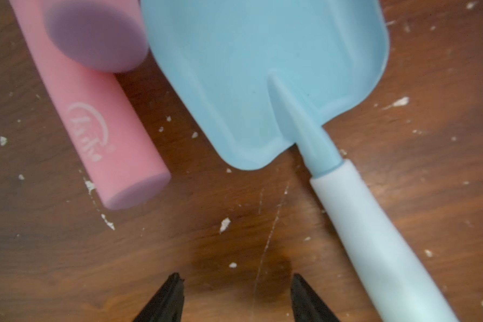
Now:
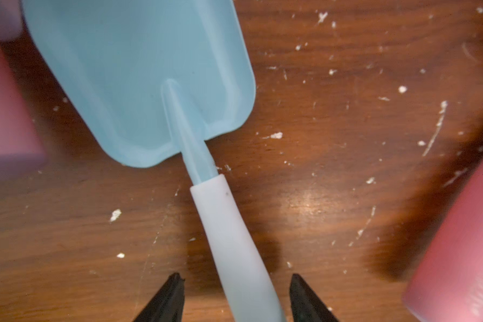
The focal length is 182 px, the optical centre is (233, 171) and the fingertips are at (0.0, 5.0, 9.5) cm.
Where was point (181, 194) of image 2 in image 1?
[291, 192]
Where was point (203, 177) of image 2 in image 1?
[327, 166]
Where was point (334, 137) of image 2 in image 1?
[481, 86]
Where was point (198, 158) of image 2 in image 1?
[319, 145]
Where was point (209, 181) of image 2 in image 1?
[335, 168]
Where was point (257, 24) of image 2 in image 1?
out of view
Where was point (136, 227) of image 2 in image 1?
[246, 234]
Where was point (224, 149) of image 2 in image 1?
[338, 132]
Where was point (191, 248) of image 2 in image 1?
[307, 249]
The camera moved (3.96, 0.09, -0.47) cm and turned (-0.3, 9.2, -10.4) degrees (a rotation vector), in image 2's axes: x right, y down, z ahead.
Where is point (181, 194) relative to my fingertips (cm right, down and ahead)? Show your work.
Match in image 1: (291, 192)
Lens distortion: small
Corrected for the turn = (291, 192) rotated by (0.3, -9.2, 10.4) degrees = (256, 197)
Parallax in x = 256 - 181 = 75 px
Pixels from centre = 256 - 233 = 23 px
Depth = (focal length × move right - pixels from centre × move ahead) / parallax = (182 × 3.96 - 23 × (-0.47)) / 75 = (720.72 - (-10.81)) / 75 = 731.53 / 75 = 9.8 cm
Right of the camera = (x - centre x) × depth / focal length = (181 - 233) × 9.8 / 182 = -2.8 cm
Down from the camera = (y - centre y) × depth / focal length = (194 - 171) × 9.8 / 182 = 1.2 cm
From the fingertips = (right, down, depth) - fingertips = (-2.8, 1.2, 9.8) - (0.0, 5.0, 9.5) = (-2.8, -3.8, 0.3) cm
Between the fingers? no
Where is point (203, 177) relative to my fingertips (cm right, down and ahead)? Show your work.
Match in image 1: (327, 166)
Lens distortion: small
Corrected for the turn = (327, 166) rotated by (0.3, -9.2, 10.4) degrees = (292, 179)
Parallax in x = 292 - 203 = 89 px
Pixels from centre = 292 - 233 = 59 px
Depth = (focal length × move right - pixels from centre × move ahead) / parallax = (182 × 3.96 - 59 × (-0.47)) / 89 = (720.72 - (-27.73)) / 89 = 748.45 / 89 = 8.4 cm
Right of the camera = (x - centre x) × depth / focal length = (203 - 233) × 8.4 / 182 = -1.4 cm
Down from the camera = (y - centre y) × depth / focal length = (177 - 171) × 8.4 / 182 = 0.3 cm
From the fingertips = (right, down, depth) - fingertips = (-1.4, 0.3, 8.4) - (0.0, 5.0, 9.5) = (-1.4, -4.7, -1.1) cm
Between the fingers? no
